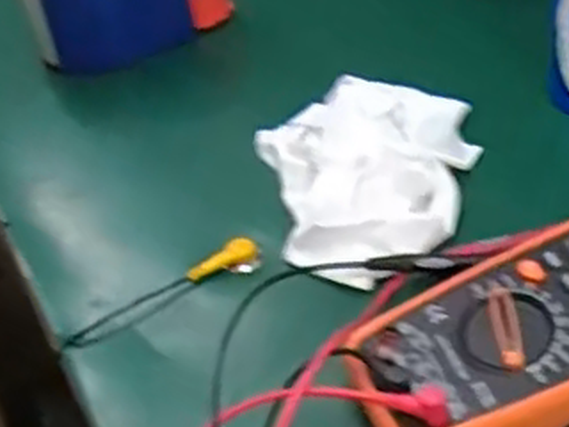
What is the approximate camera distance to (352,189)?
56.7 centimetres

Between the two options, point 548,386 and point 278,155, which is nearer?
point 548,386

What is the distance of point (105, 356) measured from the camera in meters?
0.54

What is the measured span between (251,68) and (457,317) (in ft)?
1.12

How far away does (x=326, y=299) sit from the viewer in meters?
0.54

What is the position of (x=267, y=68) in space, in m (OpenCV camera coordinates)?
(-0.012, -0.108, 0.759)

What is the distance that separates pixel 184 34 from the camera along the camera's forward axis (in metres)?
0.75

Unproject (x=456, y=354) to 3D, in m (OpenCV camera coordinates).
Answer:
(0.079, 0.065, 0.460)

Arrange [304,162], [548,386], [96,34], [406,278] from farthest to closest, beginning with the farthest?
[96,34], [304,162], [406,278], [548,386]

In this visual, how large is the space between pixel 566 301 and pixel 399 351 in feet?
0.27

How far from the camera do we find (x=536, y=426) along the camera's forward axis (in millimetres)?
443

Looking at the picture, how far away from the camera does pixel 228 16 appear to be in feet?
2.50

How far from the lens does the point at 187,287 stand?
568 mm

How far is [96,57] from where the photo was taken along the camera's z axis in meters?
0.73

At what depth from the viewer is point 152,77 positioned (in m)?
0.74

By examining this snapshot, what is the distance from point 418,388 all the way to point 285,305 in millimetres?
107

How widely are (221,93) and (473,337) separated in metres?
0.35

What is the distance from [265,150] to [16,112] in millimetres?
187

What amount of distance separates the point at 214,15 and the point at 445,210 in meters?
0.28

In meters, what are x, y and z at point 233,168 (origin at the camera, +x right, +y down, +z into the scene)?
(-0.037, -0.033, 0.748)

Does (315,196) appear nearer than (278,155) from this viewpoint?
Yes

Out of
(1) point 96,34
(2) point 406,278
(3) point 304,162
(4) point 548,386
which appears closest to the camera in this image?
(4) point 548,386

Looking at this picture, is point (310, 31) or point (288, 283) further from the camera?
point (310, 31)
